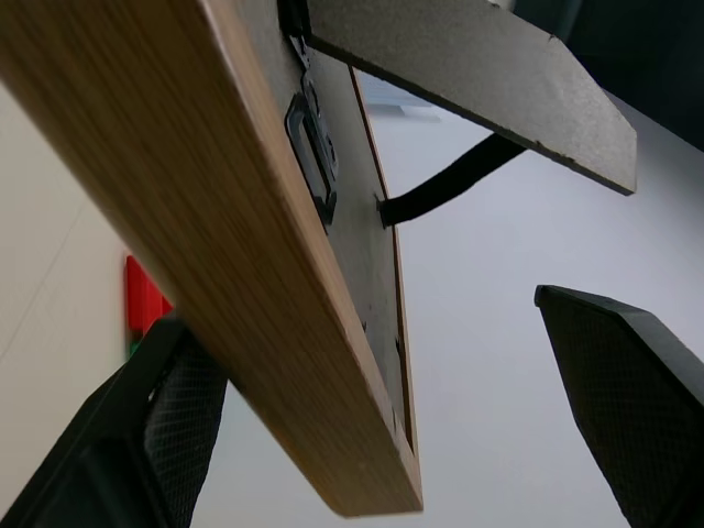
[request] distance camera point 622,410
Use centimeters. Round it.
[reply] ~7 centimeters
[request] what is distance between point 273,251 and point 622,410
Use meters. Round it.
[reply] ~0.06 meters
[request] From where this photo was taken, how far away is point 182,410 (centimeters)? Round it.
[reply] ~7 centimeters
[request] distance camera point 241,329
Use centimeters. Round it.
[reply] ~7 centimeters
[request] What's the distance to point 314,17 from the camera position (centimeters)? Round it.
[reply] ~8 centimeters
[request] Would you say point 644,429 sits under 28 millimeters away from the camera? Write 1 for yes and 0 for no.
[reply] 0
